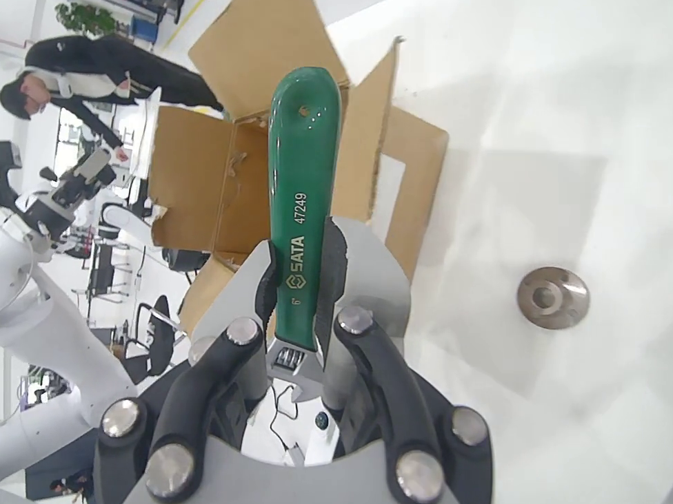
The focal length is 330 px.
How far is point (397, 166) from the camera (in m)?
0.36
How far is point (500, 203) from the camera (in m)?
0.33
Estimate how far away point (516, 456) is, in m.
0.30
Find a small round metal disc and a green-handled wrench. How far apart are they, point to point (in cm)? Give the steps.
Small round metal disc: pixel (554, 296), depth ≈ 27.7 cm
Green-handled wrench: pixel (305, 198), depth ≈ 10.8 cm
Difference in the image plane ≈ 23.0 cm
Depth difference = 27.7 - 10.8 = 16.9 cm
Distance = sqrt(difference in the image plane^2 + depth difference^2) = sqrt(23.0^2 + 16.9^2) = 28.5 cm
